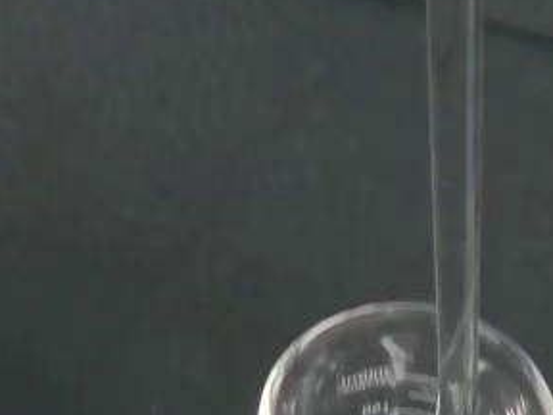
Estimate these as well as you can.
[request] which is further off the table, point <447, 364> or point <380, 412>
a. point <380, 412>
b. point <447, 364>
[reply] b.
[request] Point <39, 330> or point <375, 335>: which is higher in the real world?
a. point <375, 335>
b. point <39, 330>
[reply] a.
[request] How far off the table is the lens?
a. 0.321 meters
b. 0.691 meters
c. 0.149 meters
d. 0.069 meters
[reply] a.
